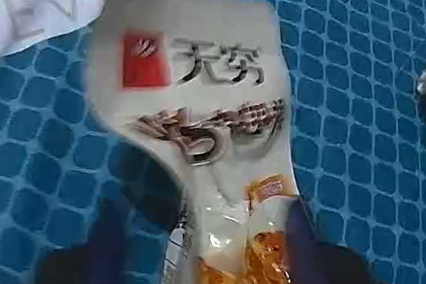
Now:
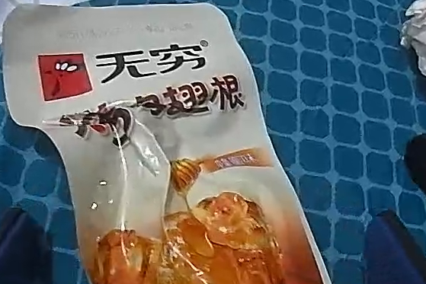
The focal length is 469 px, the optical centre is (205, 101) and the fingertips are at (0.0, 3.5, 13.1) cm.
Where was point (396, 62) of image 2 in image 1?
[407, 108]
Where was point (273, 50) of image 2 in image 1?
[302, 84]
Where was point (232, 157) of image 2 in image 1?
[268, 185]
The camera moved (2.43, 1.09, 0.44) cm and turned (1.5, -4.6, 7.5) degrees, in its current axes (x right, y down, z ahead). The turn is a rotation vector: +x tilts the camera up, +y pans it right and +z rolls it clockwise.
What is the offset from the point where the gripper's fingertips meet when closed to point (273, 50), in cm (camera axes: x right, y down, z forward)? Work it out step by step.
Same point in image 1: (302, 84)
Lens distortion: small
With the camera's turn undone = (302, 84) rotated by (-1.5, 4.6, -7.5) degrees = (339, 81)
Disparity in x = 339 - 273 = 66 px
Pixels from centre = 339 - 205 = 134 px
Depth = (focal length · move right - pixels from centre · move ahead) / disparity = (469 · 2.43 - 134 · 0.44) / 66 = (1139.67 - 58.96) / 66 = 1080.71 / 66 = 16.4 cm
Right of the camera = (x - centre x) · depth / focal length = (273 - 205) · 16.4 / 469 = 2.4 cm
Down from the camera = (y - centre y) · depth / focal length = (50 - 101) · 16.4 / 469 = -1.8 cm
From the fingertips = (right, down, depth) - fingertips = (2.4, -1.8, 16.4) - (0.0, 3.5, 13.1) = (2.4, -5.3, 3.3) cm
Between the fingers? no
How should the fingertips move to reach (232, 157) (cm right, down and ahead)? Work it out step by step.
Same point in image 1: (268, 185)
Lens distortion: small
With the camera's turn undone = (268, 185) rotated by (-1.5, 4.6, -7.5) degrees = (319, 187)
Disparity in x = 319 - 232 = 87 px
Pixels from centre = 319 - 205 = 114 px
Depth = (focal length · move right - pixels from centre · move ahead) / disparity = (469 · 2.43 - 114 · 0.44) / 87 = (1139.67 - 50.16) / 87 = 1089.51 / 87 = 12.5 cm
Right of the camera = (x - centre x) · depth / focal length = (232 - 205) · 12.5 / 469 = 0.7 cm
Down from the camera = (y - centre y) · depth / focal length = (157 - 101) · 12.5 / 469 = 1.5 cm
From the fingertips = (right, down, depth) - fingertips = (0.7, 1.5, 12.5) - (0.0, 3.5, 13.1) = (0.7, -2.0, -0.6) cm
Between the fingers? no
